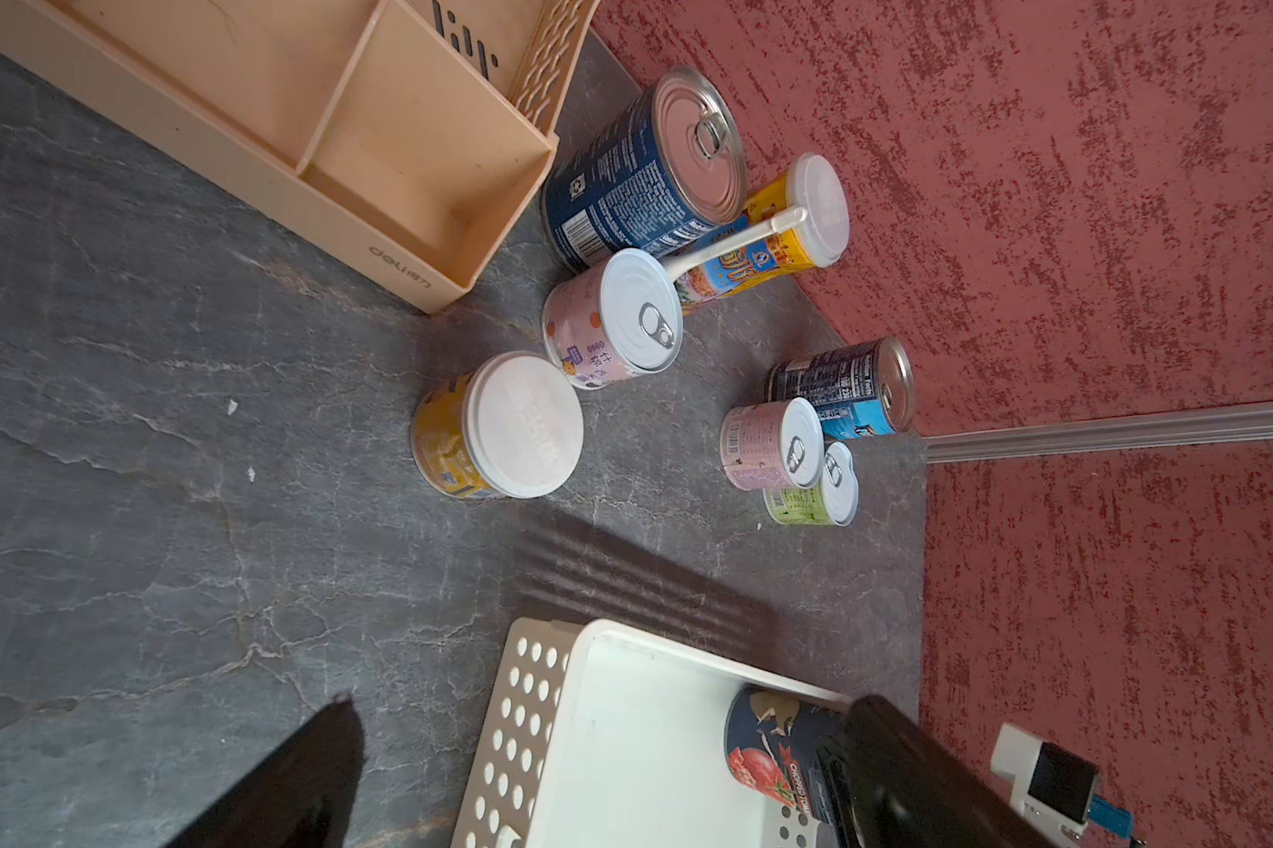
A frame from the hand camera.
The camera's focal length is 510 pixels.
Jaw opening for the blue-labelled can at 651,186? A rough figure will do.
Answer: 86mm
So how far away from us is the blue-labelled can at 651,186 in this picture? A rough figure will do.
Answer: 289mm
